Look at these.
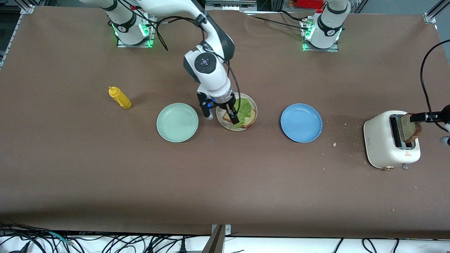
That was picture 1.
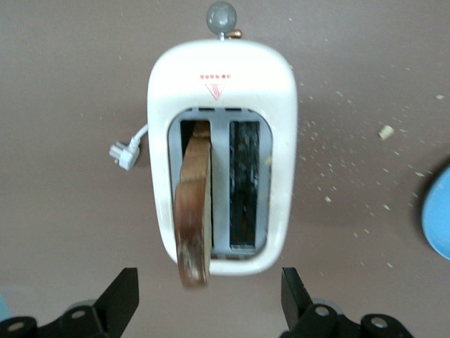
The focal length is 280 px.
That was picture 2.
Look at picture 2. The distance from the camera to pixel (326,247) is 44.6 centimeters.
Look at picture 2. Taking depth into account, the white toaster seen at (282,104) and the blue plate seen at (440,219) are 35.3 centimeters apart.
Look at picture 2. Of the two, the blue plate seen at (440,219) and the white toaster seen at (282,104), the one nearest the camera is the white toaster.
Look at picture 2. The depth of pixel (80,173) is 43.8 centimeters.
